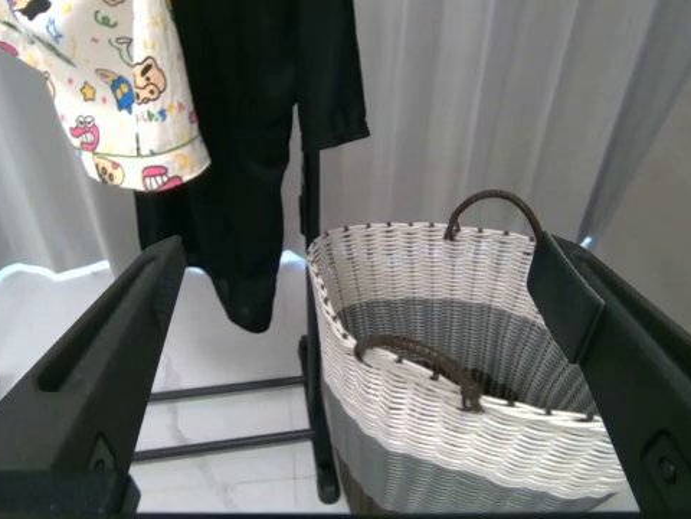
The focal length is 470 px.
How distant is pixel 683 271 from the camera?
1.166 metres

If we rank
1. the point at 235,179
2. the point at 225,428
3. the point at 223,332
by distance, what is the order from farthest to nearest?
the point at 223,332 → the point at 225,428 → the point at 235,179

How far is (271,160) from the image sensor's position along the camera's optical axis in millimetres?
571

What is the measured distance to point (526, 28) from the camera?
1187 millimetres

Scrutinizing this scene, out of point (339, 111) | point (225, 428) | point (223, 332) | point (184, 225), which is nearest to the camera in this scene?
point (339, 111)

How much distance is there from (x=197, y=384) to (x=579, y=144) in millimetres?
1210

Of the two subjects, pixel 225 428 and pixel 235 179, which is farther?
pixel 225 428

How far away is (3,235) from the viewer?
1.278 m

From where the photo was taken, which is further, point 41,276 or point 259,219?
point 41,276

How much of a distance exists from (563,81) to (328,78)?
1.060 meters

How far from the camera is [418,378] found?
0.499m

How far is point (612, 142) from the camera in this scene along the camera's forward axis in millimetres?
1377

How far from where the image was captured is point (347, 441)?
2.160 feet

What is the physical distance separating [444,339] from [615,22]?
0.955m

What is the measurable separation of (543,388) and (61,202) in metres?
1.256

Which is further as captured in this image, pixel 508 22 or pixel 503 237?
pixel 508 22

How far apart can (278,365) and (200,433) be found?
0.781ft

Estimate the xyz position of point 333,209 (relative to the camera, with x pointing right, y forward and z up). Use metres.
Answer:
(-0.037, 1.338, 0.142)

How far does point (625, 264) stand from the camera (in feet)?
4.344

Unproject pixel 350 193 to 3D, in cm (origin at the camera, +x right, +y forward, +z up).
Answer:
(1.2, 132.7, 18.5)

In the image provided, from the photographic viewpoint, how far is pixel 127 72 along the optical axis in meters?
0.507

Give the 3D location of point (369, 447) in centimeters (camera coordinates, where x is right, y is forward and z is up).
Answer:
(3.0, 60.9, -24.4)

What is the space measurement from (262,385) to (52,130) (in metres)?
0.831
